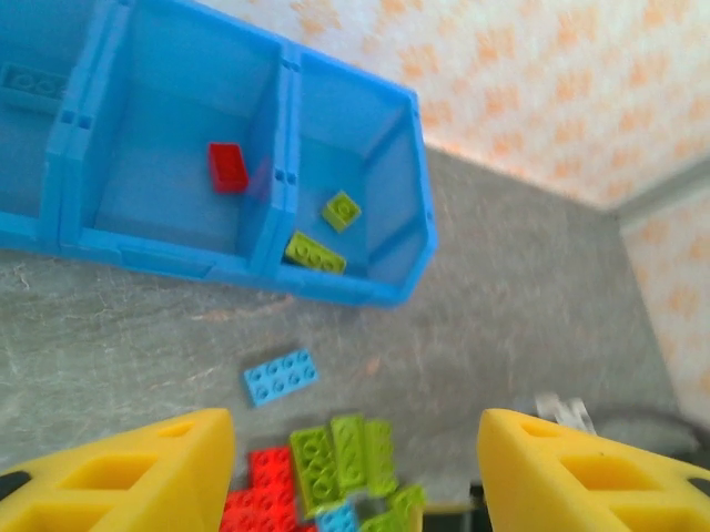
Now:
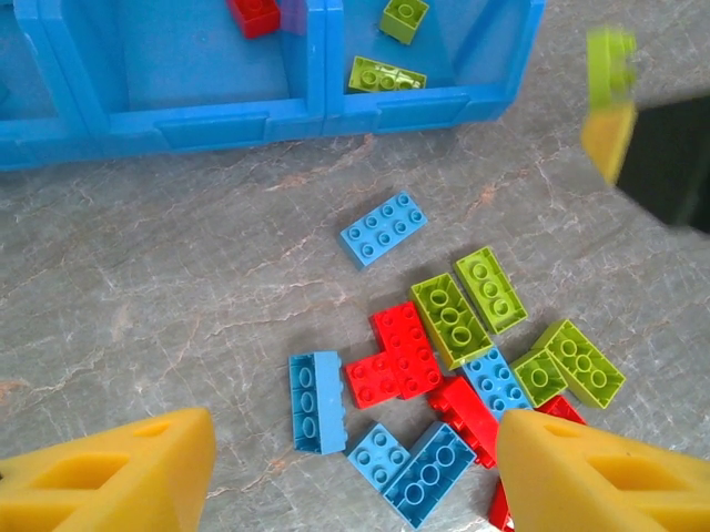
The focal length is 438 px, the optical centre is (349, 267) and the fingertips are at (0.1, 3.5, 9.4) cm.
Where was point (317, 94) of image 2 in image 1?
[259, 260]
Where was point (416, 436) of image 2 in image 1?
out of view
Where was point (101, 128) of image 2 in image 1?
[71, 240]
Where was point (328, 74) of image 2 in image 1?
[272, 249]
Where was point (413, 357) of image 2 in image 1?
[276, 500]
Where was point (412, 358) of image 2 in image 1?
[274, 500]
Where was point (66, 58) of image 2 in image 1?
[69, 185]
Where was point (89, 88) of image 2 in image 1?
[76, 209]
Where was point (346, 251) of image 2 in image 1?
[244, 388]
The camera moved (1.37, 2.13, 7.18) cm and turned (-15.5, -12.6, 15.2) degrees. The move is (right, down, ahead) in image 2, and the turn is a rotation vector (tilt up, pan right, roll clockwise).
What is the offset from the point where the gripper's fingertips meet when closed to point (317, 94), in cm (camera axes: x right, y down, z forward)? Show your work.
Same point in image 1: (259, 260)
Lens distortion: small
Without the rotation = (259, 260) rotated by (15.5, 12.6, -15.2) degrees = (340, 152)
Shift in y = 152 - 94 = 58 px
Pixels from centre = 152 - 267 = -115 px
Depth = (focal length * move down - pixels from centre * move ahead) / shift = (438 * 2.13 - (-115) * 7.18) / 58 = (932.94 - (-825.7)) / 58 = 1758.64 / 58 = 30.3 cm
Right of the camera = (x - centre x) * depth / focal length = (317 - 349) * 30.3 / 438 = -2.2 cm
Down from the camera = (y - centre y) * depth / focal length = (94 - 267) * 30.3 / 438 = -12.0 cm
Offset = (right, down, depth) - fingertips = (-2.2, -12.0, 30.3) - (0.1, 3.5, 9.4) = (-2.3, -15.5, 20.9) cm
Between the fingers? no
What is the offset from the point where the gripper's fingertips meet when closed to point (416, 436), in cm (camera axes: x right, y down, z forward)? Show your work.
Same point in image 1: out of view, so can't triangulate
Depth ~ 31.6 cm
Right of the camera = (x - centre x) * depth / focal length = (416 - 349) * 31.6 / 438 = 4.8 cm
Down from the camera = (y - centre y) * depth / focal length = (436 - 267) * 31.6 / 438 = 12.2 cm
Offset = (right, down, depth) - fingertips = (4.8, 12.2, 31.6) - (0.1, 3.5, 9.4) = (4.7, 8.7, 22.2) cm
Between the fingers? no
